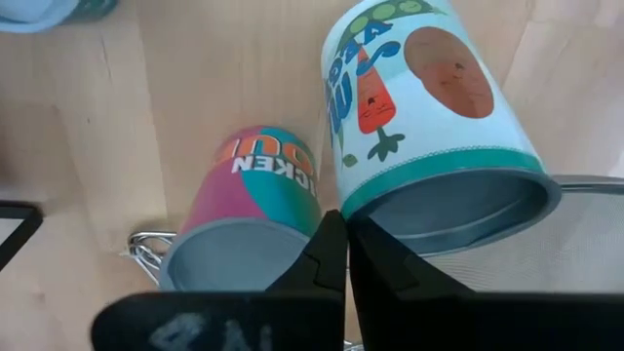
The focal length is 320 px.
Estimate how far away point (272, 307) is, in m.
0.033
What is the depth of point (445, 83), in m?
0.092
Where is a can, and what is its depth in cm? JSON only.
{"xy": [441, 175], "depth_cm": 7.9}
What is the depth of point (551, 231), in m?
0.225
